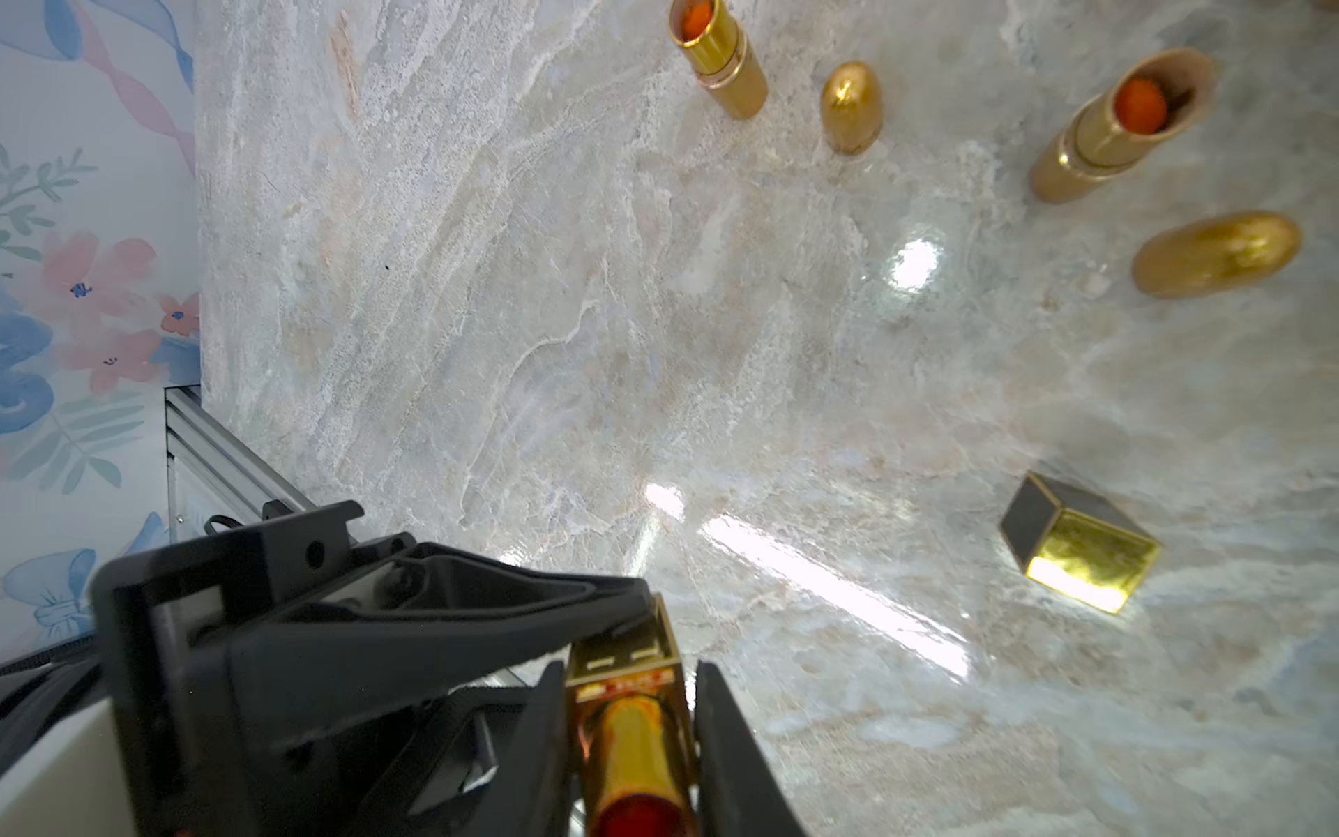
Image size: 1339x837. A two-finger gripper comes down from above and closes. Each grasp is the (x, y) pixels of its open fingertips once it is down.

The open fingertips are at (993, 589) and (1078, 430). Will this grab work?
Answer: Yes

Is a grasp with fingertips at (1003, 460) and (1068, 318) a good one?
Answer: No

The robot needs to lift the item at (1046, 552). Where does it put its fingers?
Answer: [[1027, 608], [1096, 431]]

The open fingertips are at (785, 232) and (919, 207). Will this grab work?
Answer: No

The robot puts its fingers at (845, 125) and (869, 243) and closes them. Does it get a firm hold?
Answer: No

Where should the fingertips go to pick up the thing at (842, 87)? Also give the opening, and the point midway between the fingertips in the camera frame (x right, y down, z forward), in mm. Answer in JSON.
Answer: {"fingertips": [[830, 212], [871, 30]], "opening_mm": 55, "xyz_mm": [75, -98, 167]}

